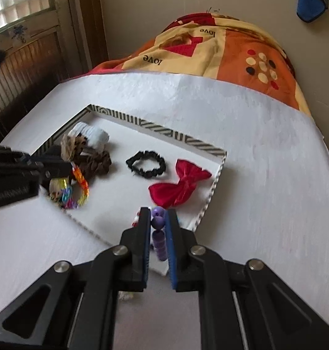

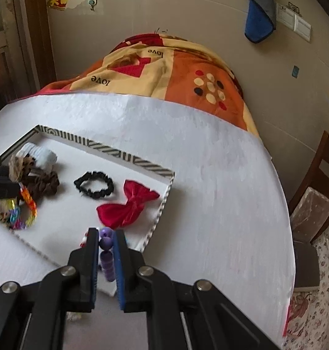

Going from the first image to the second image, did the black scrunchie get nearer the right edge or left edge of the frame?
left edge
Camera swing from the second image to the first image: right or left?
left
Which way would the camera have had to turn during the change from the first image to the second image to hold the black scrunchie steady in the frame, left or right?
left
